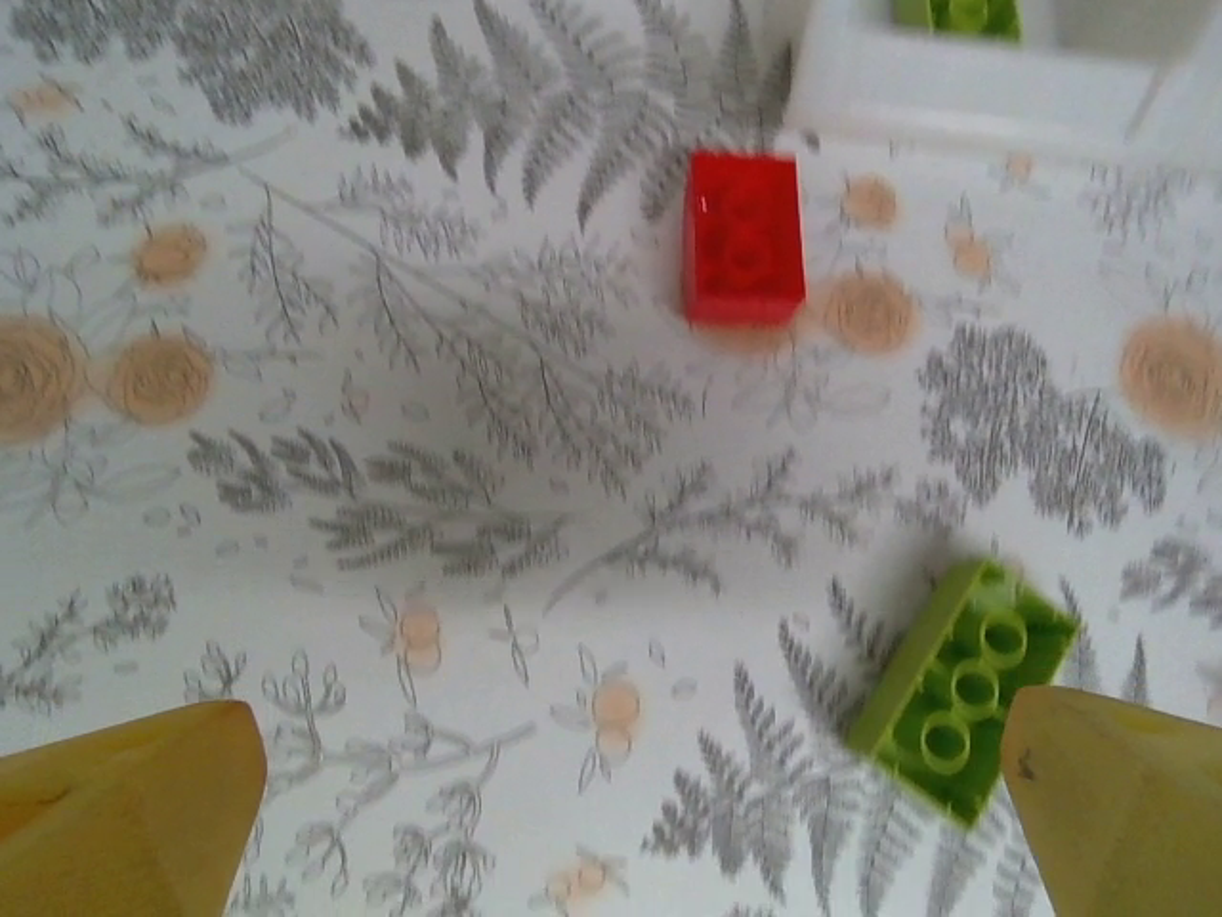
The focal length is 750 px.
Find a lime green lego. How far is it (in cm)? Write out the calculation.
Location: (990, 639)
Edges: (908, 783), (1026, 584)
Apparent span = sqrt((1026 - 908)^2 + (783 - 584)^2) = 231 px
Physical span: about 6.2 cm
Depth = focal length * physical span / apparent span = 750 * 6.2 / 231 = 20.1 cm
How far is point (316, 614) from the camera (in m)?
0.203
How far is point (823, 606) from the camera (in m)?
0.216
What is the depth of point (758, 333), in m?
0.234
